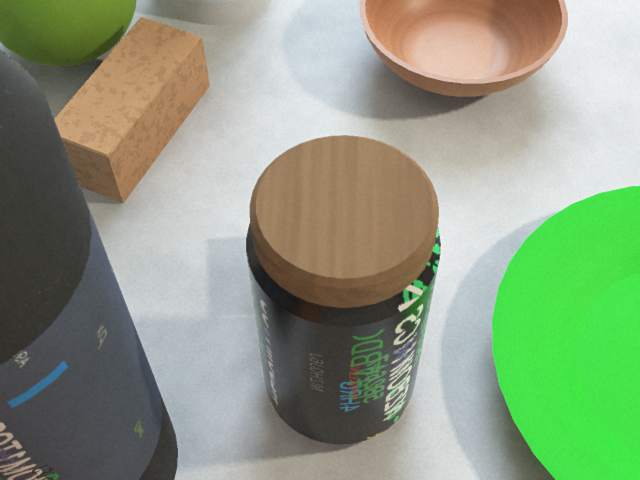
Which is the more faraway one, the spot at pixel (277, 408) or the bowl located at (464, 41)?
Answer:
The bowl located at (464, 41) is the more distant one.
Looking at this photo, what's the depth of the box located at (132, 107) (centimeters)? Round it.
Answer:
39 centimeters, roughly.
20 centimeters: is the spot at pixel (92, 81) farther than that from the camera? True or false?
Answer:
True
Is the spot at pixel (582, 338) located more distant from the camera compared to the jar located at (342, 283)? True or false?
Answer:
True
the depth at the spot at pixel (181, 364) (centimeters)? Round it.
Answer:
The spot at pixel (181, 364) sits about 36 centimeters away.
Who's closer to the camera, the spot at pixel (6, 306) or the spot at pixel (523, 329)?
Answer:
The spot at pixel (6, 306) is the nearer one.
depth of the spot at pixel (561, 415)
Report lengths in centimeters. Round it.
Answer:
Looks like 33 centimeters.
Estimate the true distance between the jar located at (342, 283) and the box located at (132, 107). Report lengths in centimeters. Round it.
Answer:
That's roughly 19 centimeters.
